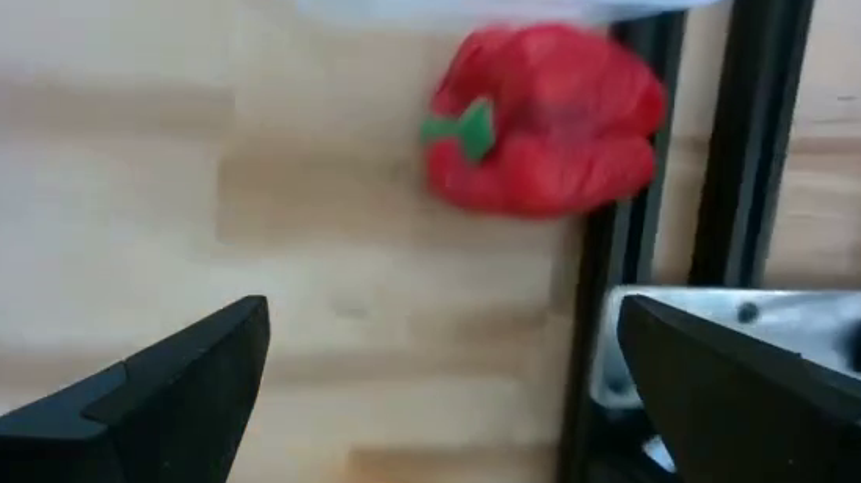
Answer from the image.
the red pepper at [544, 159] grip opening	8.1 centimeters
